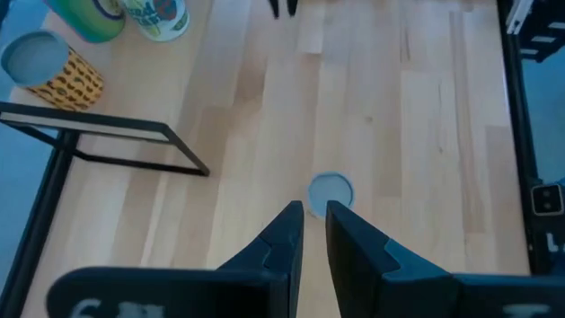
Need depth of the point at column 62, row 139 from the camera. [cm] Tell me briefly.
It's 45.3 cm away.
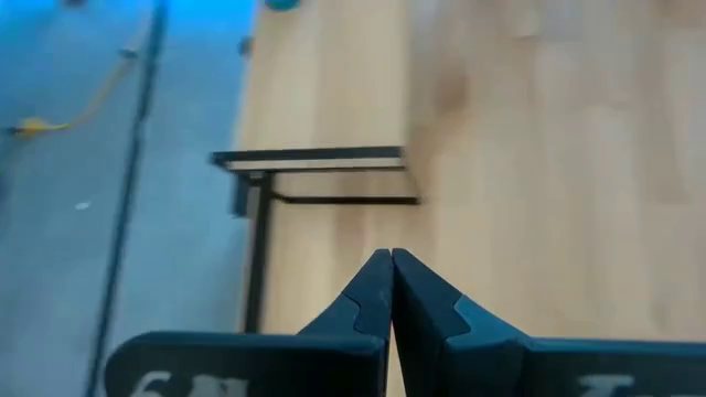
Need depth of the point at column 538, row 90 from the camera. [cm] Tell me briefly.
It's 47.7 cm away.
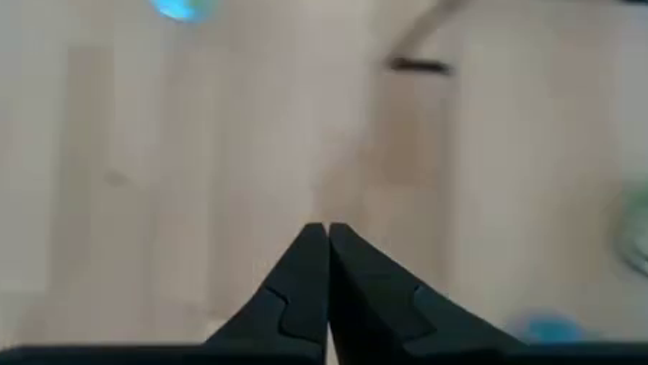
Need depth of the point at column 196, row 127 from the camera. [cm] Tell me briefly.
It's 41.3 cm away.
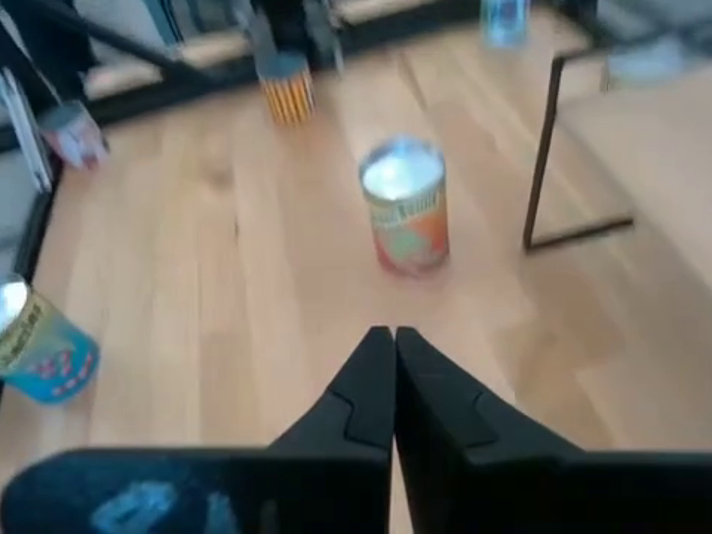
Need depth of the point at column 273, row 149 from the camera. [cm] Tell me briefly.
It's 58.4 cm away.
